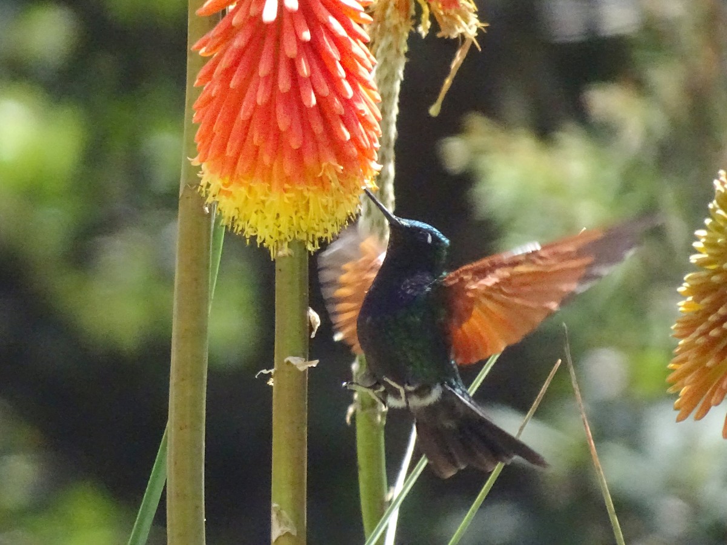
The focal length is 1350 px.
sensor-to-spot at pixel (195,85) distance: 32 cm.
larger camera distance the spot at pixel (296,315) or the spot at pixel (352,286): The spot at pixel (352,286).
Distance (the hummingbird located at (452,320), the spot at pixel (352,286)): 4 cm.
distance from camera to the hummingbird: 44 cm.
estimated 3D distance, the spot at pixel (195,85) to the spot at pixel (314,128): 3 cm.
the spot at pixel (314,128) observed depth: 32 cm.
